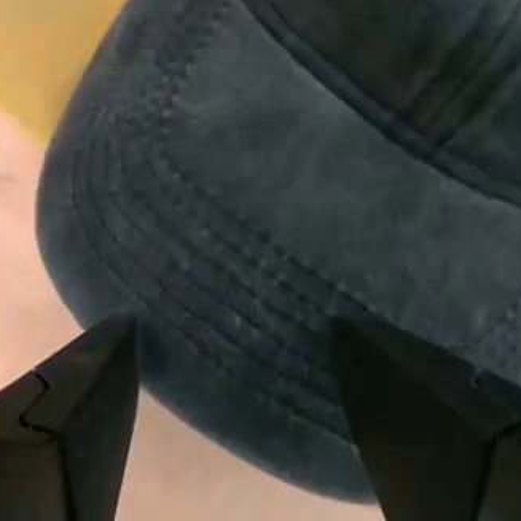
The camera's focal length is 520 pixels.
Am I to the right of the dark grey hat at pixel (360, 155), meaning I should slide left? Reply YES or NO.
NO

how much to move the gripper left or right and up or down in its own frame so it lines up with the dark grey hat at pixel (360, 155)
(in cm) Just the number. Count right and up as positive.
3.5, 2.8

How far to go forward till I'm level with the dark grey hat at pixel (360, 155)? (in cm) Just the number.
4.1

